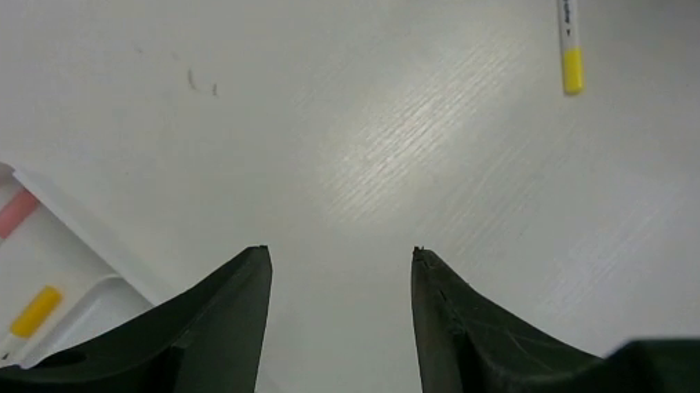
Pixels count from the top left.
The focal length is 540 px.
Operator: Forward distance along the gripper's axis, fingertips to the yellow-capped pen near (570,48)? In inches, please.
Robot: 9.9 inches
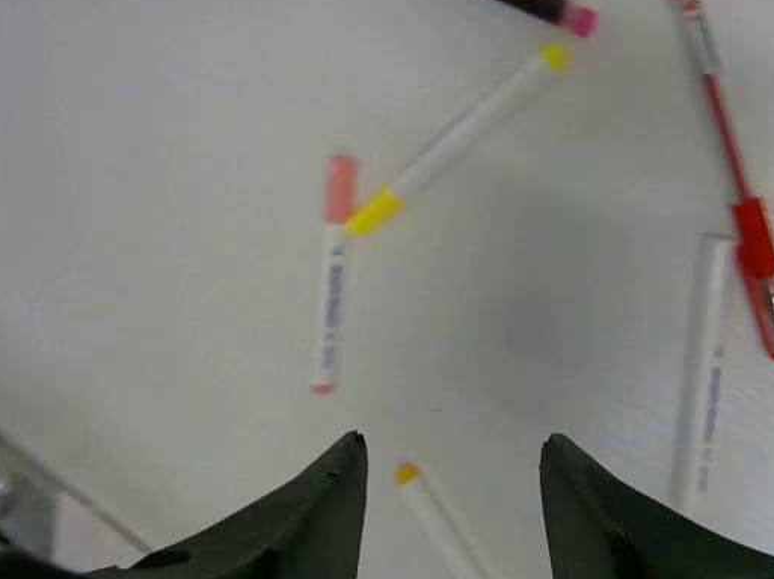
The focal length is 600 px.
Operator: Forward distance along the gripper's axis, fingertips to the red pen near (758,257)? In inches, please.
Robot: 3.4 inches
